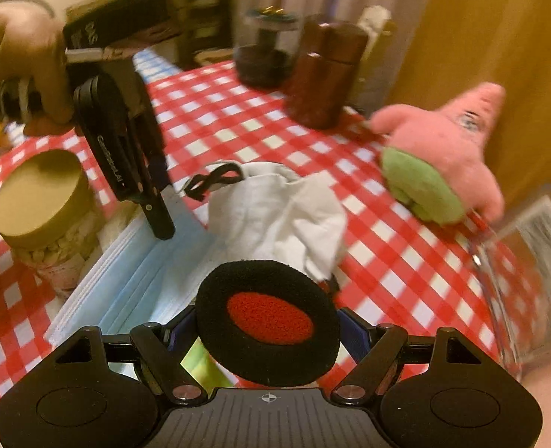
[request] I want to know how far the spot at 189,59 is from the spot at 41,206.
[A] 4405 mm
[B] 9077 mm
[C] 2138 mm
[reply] [C]
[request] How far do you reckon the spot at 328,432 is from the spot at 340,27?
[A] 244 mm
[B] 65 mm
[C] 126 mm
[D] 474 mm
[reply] [D]
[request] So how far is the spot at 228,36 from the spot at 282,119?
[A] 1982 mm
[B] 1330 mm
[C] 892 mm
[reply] [A]
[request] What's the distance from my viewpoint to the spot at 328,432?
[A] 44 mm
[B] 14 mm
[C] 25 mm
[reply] [A]
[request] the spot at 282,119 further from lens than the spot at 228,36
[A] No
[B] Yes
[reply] [A]
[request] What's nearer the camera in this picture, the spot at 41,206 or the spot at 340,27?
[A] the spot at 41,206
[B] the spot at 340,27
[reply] [A]
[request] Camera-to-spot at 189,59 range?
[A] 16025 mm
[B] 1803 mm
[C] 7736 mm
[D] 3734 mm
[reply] [B]
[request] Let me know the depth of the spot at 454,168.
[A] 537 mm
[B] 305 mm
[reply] [B]
